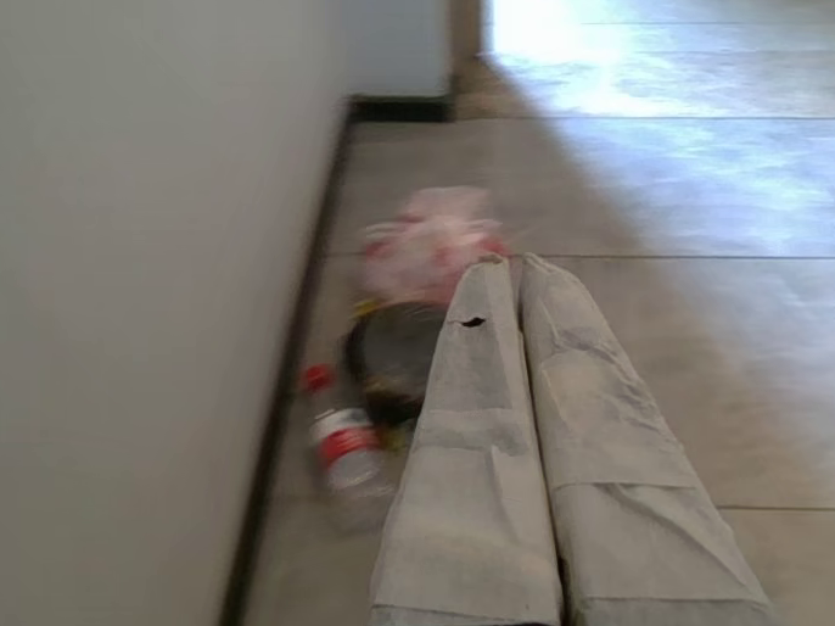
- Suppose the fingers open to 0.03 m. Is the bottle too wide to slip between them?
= Yes
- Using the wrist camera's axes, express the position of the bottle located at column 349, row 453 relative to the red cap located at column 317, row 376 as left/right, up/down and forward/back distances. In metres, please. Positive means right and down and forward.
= 0.05, 0.08, -0.09
